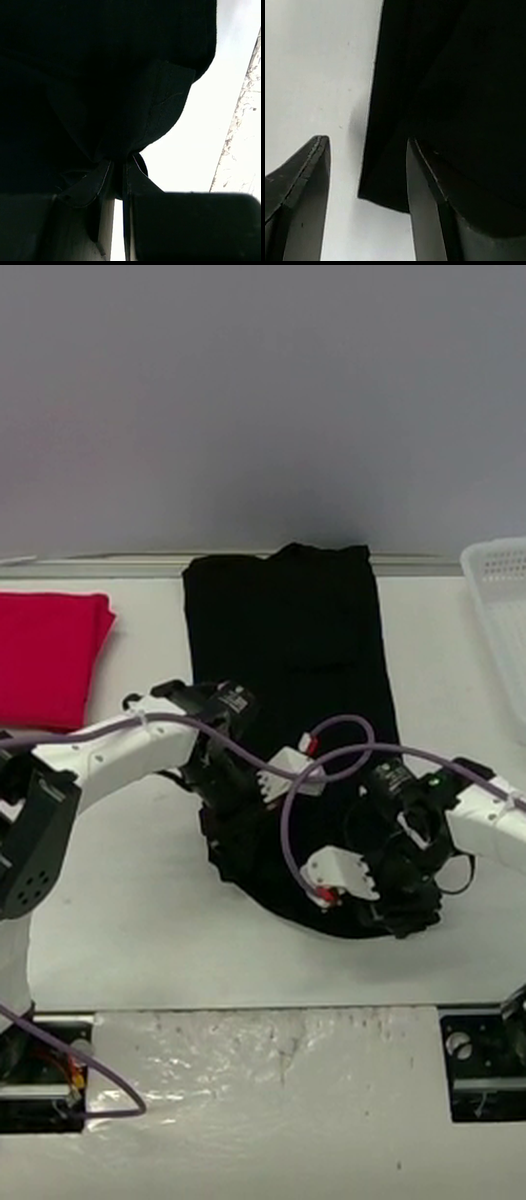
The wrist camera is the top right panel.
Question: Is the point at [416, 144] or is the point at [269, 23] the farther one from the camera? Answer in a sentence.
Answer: It would be the point at [269, 23].

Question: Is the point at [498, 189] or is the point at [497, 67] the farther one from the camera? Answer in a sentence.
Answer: It would be the point at [498, 189].

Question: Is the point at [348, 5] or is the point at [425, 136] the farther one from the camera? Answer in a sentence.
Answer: It would be the point at [425, 136].

